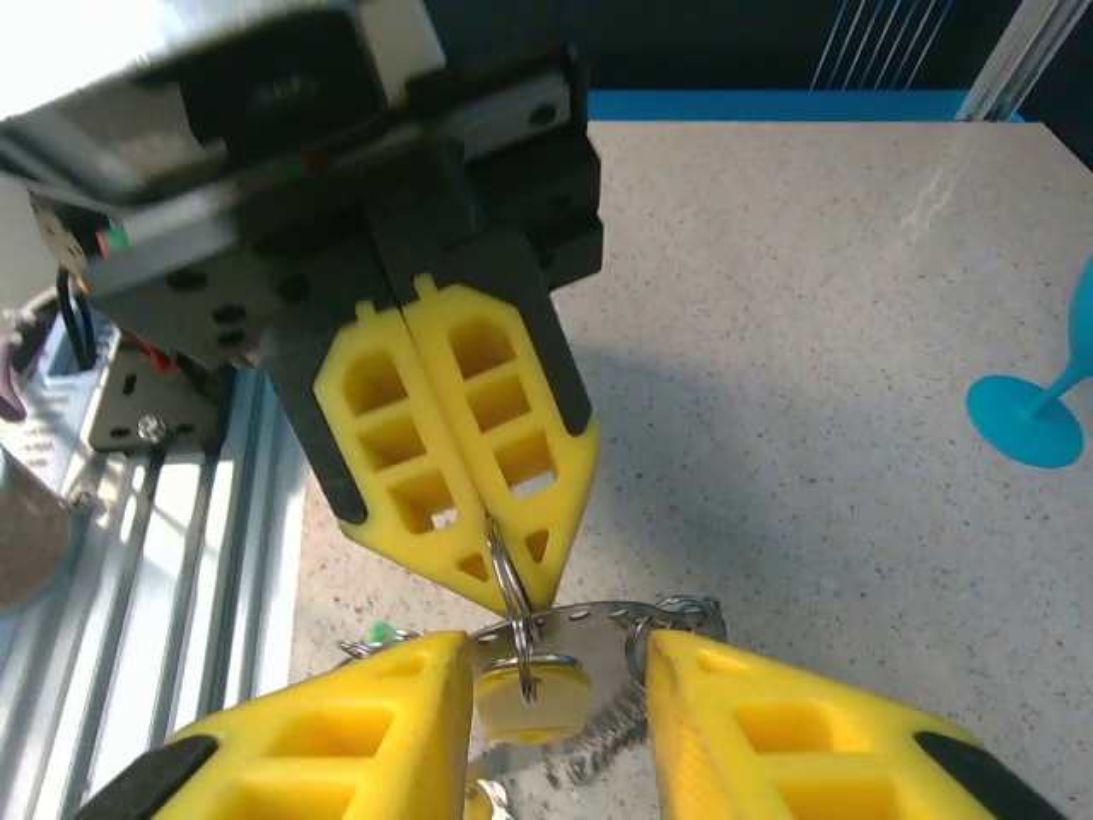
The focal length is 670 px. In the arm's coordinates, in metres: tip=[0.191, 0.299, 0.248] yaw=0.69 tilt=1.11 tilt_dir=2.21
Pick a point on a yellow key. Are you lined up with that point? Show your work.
Yellow key: at (540, 704)
Where the gripper would land if it went straight down: (541, 721)
Error right in the picture ≈ 0.000 m
Error up in the picture ≈ 0.003 m
Picture right, in the arm's axes = (cos(yaw), sin(yaw)) = (cos(0.69), sin(0.69)) = (0.771, 0.637)
Picture up, in the arm's axes = (-sin(yaw), cos(yaw)) = (-0.637, 0.771)
Move = error right · picture right + error up · picture up = 0.000 · (0.771, 0.637) + 0.003 · (-0.637, 0.771) = (-0.002, 0.002) m
Goal = tip + move = (0.191, 0.299) + (-0.002, 0.002) = (0.189, 0.301) m
Length of the move = √((-0.002)² + 0.002²) = 0.003 m
Lined up (within 0.02 m)? 0.003 < 0.02, so yes
